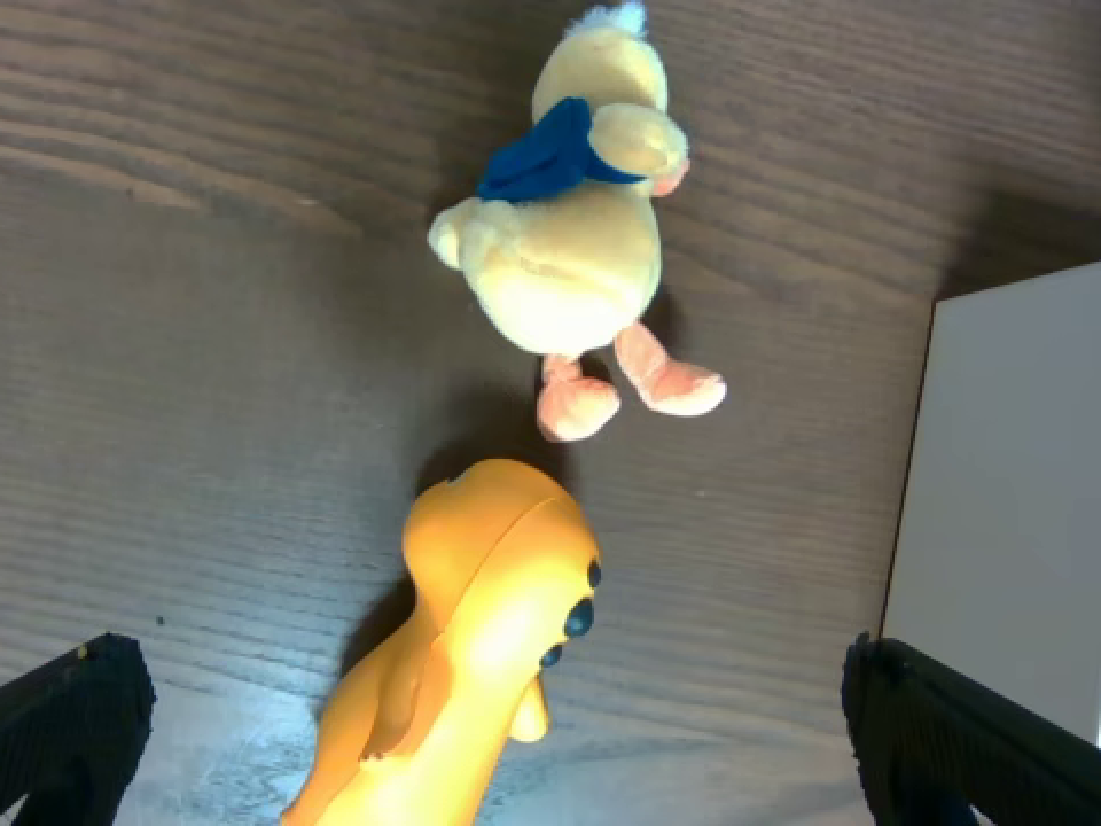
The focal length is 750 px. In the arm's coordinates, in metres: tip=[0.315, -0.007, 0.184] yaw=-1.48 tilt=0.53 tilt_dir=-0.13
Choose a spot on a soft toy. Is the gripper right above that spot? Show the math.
Soft toy: at (553, 244)
Going straight down, the gripper lands at: (426, 545)
Gap right in the image ≈ 0.037 m
Gap up in the image ≈ 0.096 m
Image right, in the arm's axes = (cos(yaw), sin(yaw)) = (cos(-1.48), sin(-1.48)) = (0.091, -0.996)
Image up, in the arm's axes = (-sin(yaw), cos(yaw)) = (0.996, 0.091)
Move = gap right * image right + gap up * image up = 0.037 * (0.091, -0.996) + 0.096 * (0.996, 0.091) = (0.099, -0.028) m
Goal = tip + move = (0.315, -0.007) + (0.099, -0.028) = (0.414, -0.035) m
Distance to move = sqrt(0.099^2 + (-0.028)^2) = 0.103 m
Lined up (within 0.02 m)? 0.103 >= 0.02, so no
